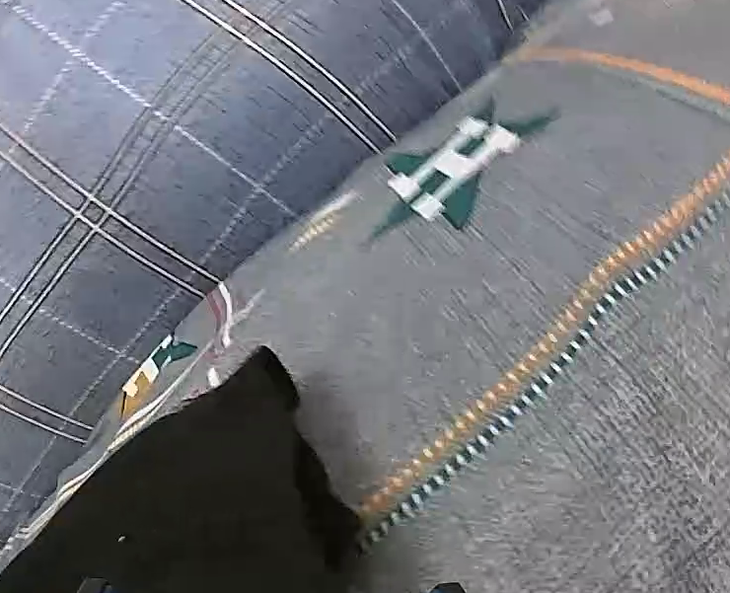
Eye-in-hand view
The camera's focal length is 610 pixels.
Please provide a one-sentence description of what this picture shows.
The picture shows a close view of a bluish plaid fabric item beside a grey fabric decorated with geometric motifs and stripes, with a black object in the lower left.
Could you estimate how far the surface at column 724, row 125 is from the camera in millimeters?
Measured from the camera, the surface at column 724, row 125 is 170 mm away.
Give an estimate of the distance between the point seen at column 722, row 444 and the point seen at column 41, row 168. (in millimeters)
Between the point seen at column 722, row 444 and the point seen at column 41, row 168, the distance is 407 mm.
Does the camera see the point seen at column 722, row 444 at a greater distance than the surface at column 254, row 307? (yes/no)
No.
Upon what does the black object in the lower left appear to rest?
On the grey patterned fabric
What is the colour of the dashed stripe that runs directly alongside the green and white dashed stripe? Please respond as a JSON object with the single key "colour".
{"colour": "orange"}
